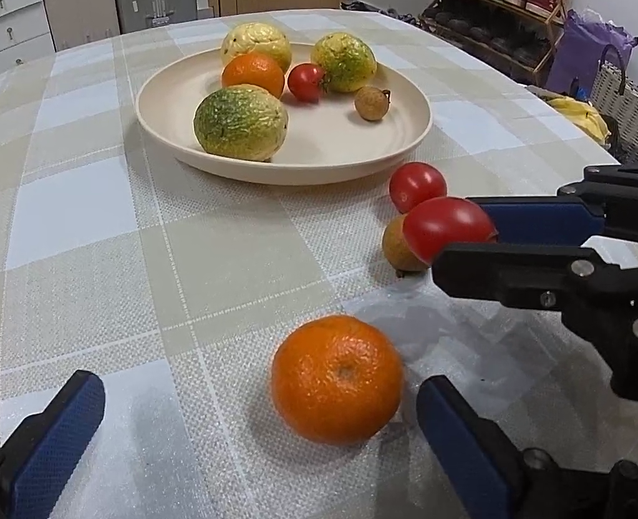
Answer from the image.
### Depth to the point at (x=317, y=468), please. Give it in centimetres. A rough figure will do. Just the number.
11

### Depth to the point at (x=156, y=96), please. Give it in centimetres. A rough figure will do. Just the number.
23

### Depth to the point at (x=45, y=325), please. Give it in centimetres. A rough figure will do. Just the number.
13

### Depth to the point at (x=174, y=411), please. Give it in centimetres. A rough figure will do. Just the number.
12

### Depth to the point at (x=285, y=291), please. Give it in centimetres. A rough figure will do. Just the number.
16

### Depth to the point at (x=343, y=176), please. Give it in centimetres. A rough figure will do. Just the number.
19

